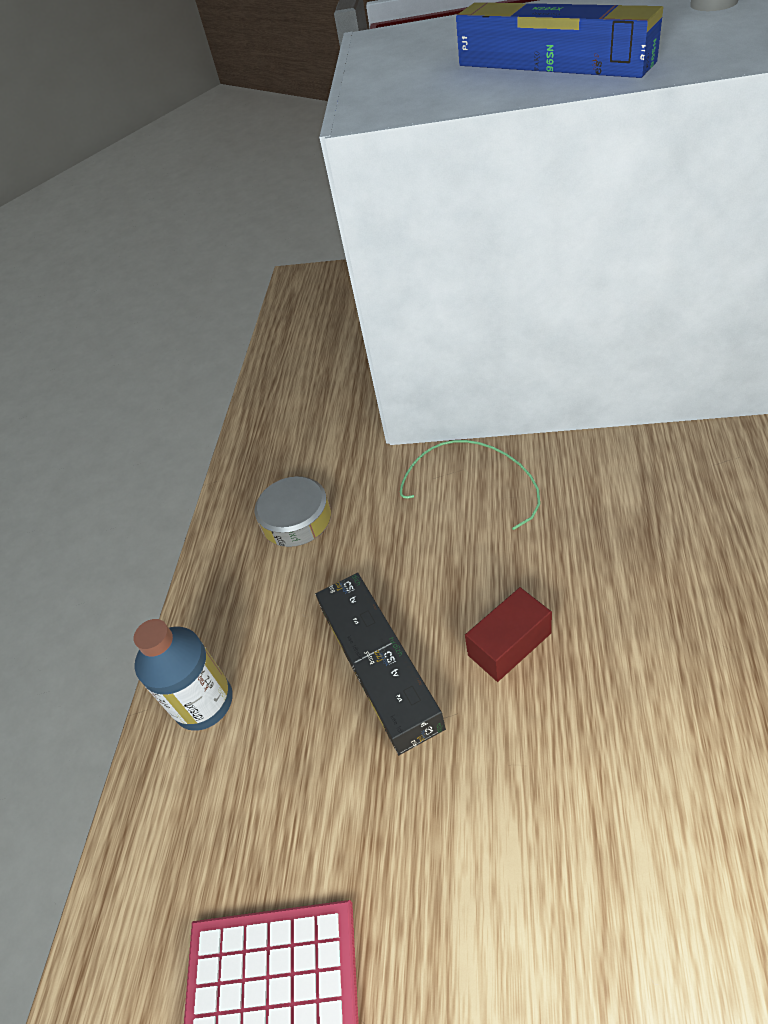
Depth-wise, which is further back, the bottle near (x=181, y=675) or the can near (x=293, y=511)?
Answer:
The can.
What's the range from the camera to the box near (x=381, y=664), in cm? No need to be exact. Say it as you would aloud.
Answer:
Sixty-eight centimetres.
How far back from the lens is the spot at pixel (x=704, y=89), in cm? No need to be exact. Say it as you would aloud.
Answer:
Fifty-nine centimetres.
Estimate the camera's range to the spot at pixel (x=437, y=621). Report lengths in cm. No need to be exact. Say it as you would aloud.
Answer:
Seventy-four centimetres.
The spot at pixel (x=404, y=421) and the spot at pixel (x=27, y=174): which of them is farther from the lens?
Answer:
The spot at pixel (x=27, y=174).
